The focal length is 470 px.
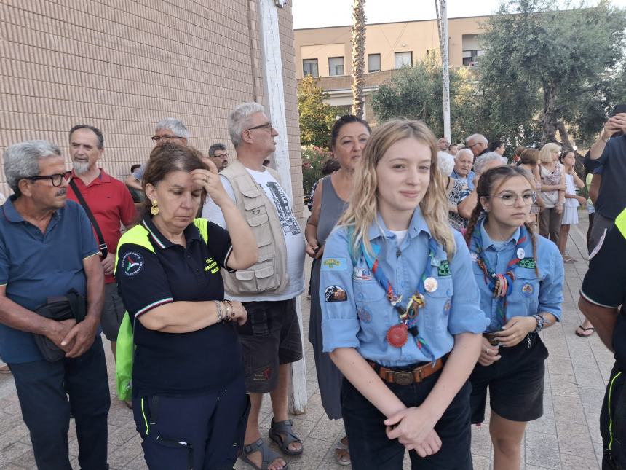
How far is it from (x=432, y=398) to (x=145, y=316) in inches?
45.4

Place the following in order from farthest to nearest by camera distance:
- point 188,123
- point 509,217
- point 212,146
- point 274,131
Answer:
point 188,123 > point 212,146 > point 274,131 > point 509,217

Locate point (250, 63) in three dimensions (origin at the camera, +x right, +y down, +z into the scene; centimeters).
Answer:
(-135, -366, 1010)

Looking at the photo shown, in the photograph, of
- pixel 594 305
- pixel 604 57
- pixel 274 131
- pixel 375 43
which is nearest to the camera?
pixel 594 305

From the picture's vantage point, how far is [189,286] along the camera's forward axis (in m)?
2.05

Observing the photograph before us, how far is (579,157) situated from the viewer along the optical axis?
13.8 meters

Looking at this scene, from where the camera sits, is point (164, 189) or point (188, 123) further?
point (188, 123)

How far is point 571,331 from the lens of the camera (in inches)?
194

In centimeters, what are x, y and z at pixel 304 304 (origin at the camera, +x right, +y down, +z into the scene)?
(-11, 93, 628)

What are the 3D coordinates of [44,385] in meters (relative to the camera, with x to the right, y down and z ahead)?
(-1.38, 0.77, 2.42)

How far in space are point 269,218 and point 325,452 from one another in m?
1.57

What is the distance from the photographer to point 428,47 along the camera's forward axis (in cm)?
3750

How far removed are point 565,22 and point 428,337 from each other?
702 inches

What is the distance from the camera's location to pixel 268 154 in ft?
10.0

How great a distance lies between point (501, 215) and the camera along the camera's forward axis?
228cm

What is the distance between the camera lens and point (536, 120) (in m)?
19.2

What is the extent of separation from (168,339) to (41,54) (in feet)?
16.2

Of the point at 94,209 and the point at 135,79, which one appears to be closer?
the point at 94,209

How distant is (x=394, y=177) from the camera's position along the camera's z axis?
1772 mm

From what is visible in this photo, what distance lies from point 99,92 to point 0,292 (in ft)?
15.4

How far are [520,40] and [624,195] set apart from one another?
1423cm

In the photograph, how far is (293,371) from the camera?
342 cm

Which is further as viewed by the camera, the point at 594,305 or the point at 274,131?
the point at 274,131
